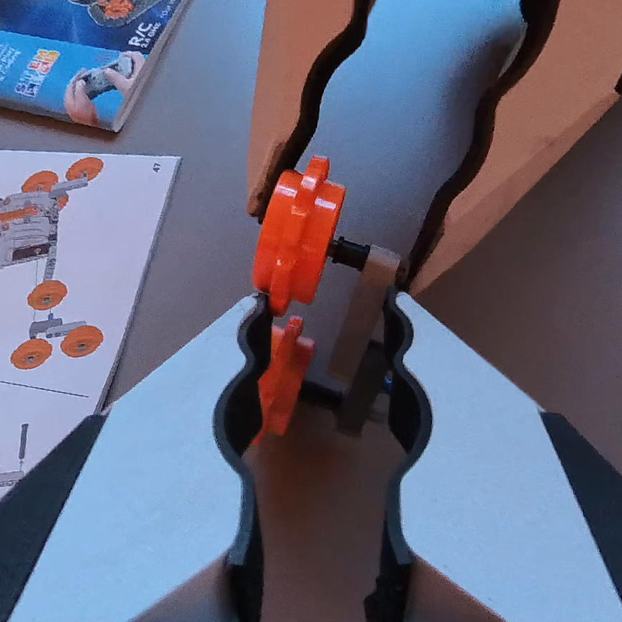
Looking through the camera, the open instruction booklet at column 18, row 295 is about 232 mm away.
A straight line from the open instruction booklet at column 18, row 295 to the grey beam at column 361, row 317 would be 156 mm long.
The direct distance between pixel column 3, row 481 and pixel column 416, row 148 works out to 186 mm.
Pixel column 529, row 616 appears at a camera distance of 61 mm.
Seen from the camera, the grey beam at column 361, row 317 lies at a depth of 143 mm.
From pixel column 529, row 616 to pixel column 540, row 275 it is 137 mm.
The z-distance from the camera to pixel column 540, row 275 is 181 mm.
